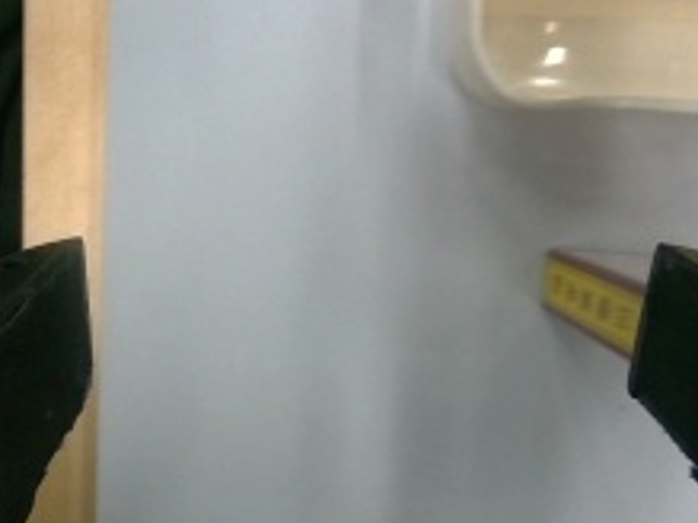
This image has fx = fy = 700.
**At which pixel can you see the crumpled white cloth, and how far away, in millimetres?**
I can't answer that: there isn't a crumpled white cloth in the photo.

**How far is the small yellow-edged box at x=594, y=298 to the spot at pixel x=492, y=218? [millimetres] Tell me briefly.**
They're about 51 millimetres apart.

